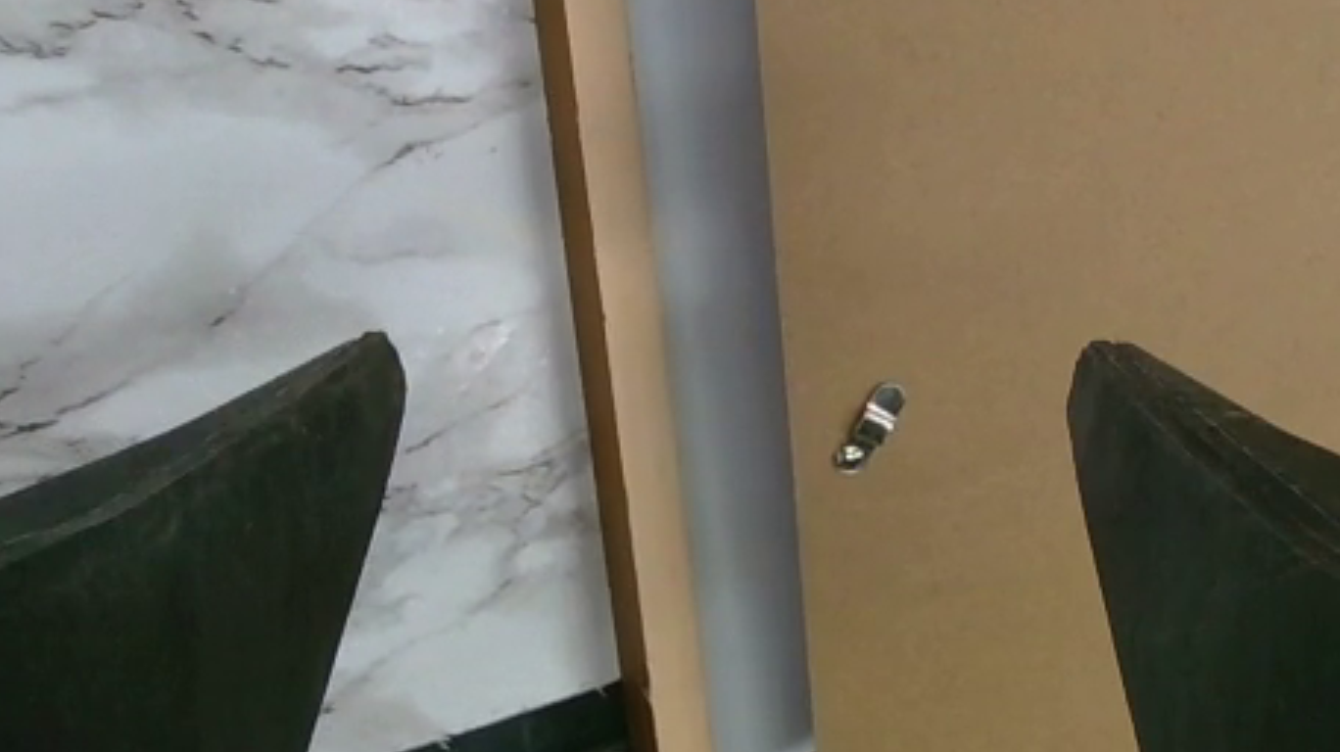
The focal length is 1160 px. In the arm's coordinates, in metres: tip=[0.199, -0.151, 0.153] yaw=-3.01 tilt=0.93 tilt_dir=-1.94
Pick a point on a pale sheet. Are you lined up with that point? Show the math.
Pale sheet: pixel (680, 95)
Going straight down, the gripper lands at: (434, 260)
Error right in the image ≈ 0.064 m
Error up in the image ≈ 0.038 m
Image right, in the arm's axes = (cos(yaw), sin(yaw)) = (cos(-3.01), sin(-3.01)) = (-0.991, -0.131)
Image up, in the arm's axes = (-sin(yaw), cos(yaw)) = (0.131, -0.991)
Move = error right × image right + error up × image up = 0.064 × (-0.991, -0.131) + 0.038 × (0.131, -0.991) = (-0.058, -0.046) m
Target = tip + move = (0.199, -0.151) + (-0.058, -0.046) = (0.141, -0.197) m
Distance to move = √((-0.058)² + (-0.046)²) = 0.074 m
Lined up (within 0.02 m)? 0.074 ≥ 0.02, so no
